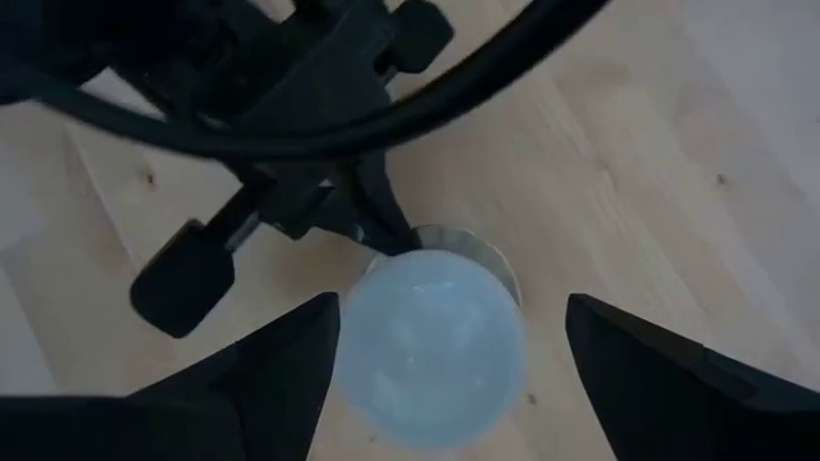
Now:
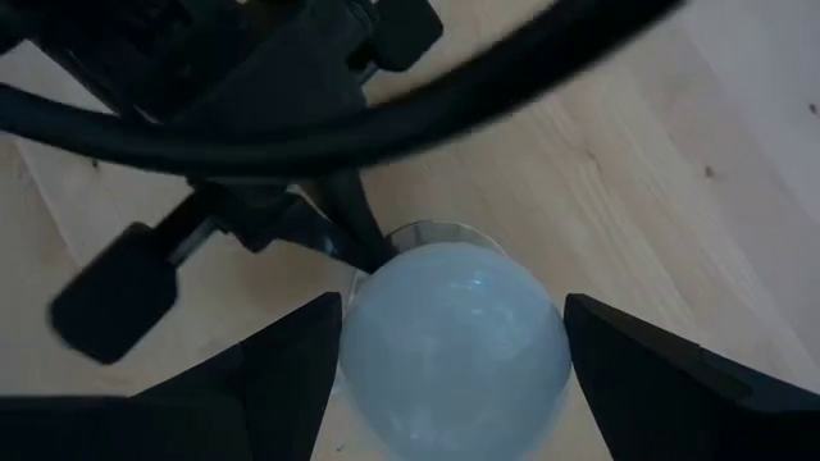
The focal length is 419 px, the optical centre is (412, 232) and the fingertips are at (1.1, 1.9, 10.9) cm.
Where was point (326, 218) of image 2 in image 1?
[357, 209]
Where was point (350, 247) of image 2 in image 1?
[380, 235]
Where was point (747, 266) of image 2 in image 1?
[759, 272]
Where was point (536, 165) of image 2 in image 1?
[551, 176]
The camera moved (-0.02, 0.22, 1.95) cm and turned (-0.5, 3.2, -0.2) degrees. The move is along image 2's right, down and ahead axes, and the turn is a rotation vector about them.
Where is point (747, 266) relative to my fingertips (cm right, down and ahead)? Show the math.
In image 1: (759, 272)
Lens distortion: small
Without the rotation = (759, 272) rotated by (0.5, -3.2, 0.2) degrees = (721, 268)
Parallax in x = 721 - 747 = -26 px
Pixels from centre = 721 - 412 = 309 px
Depth = (focal length * move right - pixels from centre * move ahead) / parallax = (419 * (-0.02) - 309 * 1.95) / (-26) = (-8.38 - 602.55) / (-26) = -610.93 / (-26) = 23.5 cm
Right of the camera ~ 19.0 cm
Down from the camera ~ 1.9 cm
From the fingertips = (right, down, depth) - fingertips = (19.0, 1.9, 23.5) - (1.1, 1.9, 10.9) = (17.9, 0.0, 12.6) cm
Between the fingers? no
